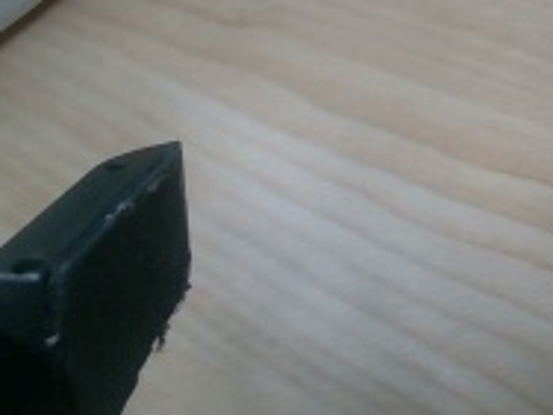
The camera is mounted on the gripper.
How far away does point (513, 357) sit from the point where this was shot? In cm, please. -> 12.1 centimetres
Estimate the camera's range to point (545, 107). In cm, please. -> 15.5 centimetres
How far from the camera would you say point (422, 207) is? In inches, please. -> 5.7 inches
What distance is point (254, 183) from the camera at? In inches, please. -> 6.1 inches
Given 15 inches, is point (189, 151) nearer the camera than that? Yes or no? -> yes
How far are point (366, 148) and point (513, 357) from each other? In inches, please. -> 2.4 inches
